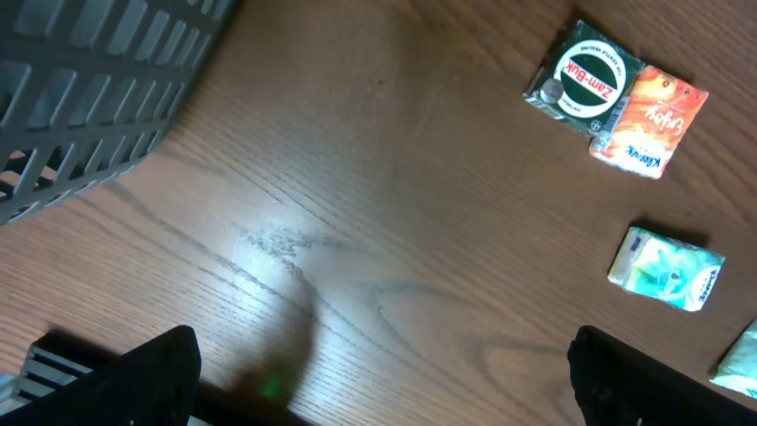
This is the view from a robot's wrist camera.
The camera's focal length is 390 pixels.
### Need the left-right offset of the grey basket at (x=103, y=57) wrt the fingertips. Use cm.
Left 12.1 centimeters

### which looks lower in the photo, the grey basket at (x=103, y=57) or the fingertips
The fingertips

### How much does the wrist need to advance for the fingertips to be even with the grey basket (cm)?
10.8 centimeters

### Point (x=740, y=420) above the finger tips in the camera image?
No

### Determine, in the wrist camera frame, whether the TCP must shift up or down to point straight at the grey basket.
Up

